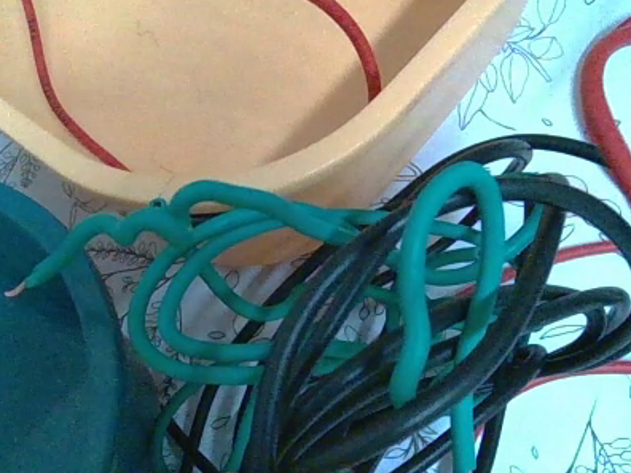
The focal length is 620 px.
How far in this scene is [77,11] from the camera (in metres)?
0.218

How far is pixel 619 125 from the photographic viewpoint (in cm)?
18.6

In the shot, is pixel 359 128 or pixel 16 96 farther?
pixel 16 96

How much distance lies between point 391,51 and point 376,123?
0.092 metres

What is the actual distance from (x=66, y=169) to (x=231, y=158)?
0.251 feet

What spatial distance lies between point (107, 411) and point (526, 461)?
10.3 cm

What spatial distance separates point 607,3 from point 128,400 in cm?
18.5

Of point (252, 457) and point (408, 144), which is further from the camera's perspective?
point (408, 144)

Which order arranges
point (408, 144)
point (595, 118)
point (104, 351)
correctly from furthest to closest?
point (595, 118) → point (408, 144) → point (104, 351)

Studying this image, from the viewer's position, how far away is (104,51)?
0.687ft

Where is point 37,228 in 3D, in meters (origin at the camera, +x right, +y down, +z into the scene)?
(-0.052, -0.002, 0.111)

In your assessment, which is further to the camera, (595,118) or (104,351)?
(595,118)

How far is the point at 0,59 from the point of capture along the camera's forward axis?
0.212 metres

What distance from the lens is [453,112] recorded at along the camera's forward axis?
0.192m

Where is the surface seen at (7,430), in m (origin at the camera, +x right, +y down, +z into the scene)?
(-0.084, 0.053, 0.158)

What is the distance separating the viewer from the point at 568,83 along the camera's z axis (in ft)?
0.632

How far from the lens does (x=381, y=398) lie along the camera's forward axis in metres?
0.087

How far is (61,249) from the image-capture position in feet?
0.349

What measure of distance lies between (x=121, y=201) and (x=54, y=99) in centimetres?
10.7

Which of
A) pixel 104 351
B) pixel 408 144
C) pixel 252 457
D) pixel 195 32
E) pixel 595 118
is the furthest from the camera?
pixel 195 32

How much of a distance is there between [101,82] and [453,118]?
114 mm

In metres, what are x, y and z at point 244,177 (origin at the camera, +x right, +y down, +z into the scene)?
(-0.013, -0.011, 0.113)

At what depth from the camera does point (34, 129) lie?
0.120 m
